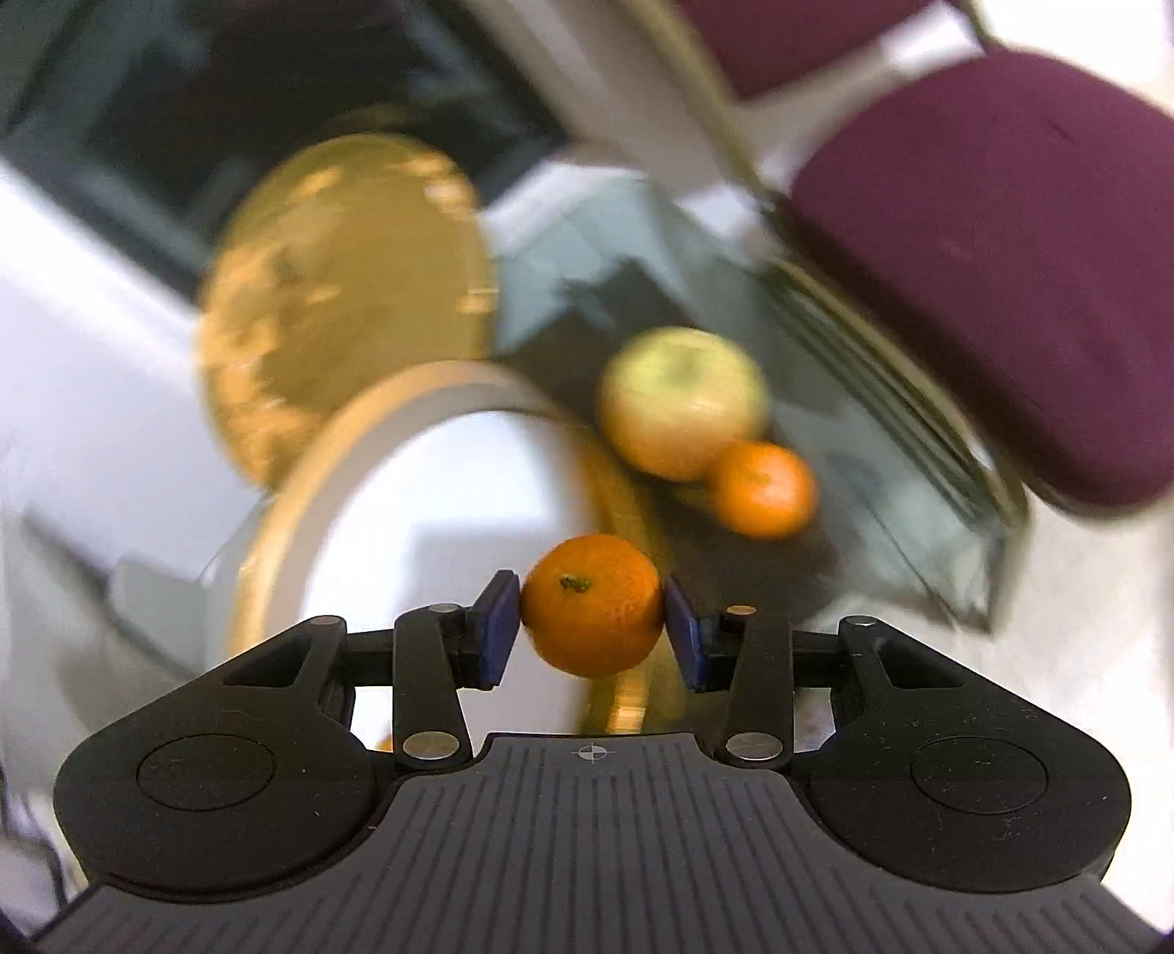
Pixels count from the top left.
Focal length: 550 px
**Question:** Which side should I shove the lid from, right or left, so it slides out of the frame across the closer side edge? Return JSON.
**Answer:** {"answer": "right"}

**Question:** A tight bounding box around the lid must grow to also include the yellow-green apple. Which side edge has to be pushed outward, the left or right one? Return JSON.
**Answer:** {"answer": "right"}

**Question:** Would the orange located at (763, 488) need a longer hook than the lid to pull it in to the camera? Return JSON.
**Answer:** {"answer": "no"}

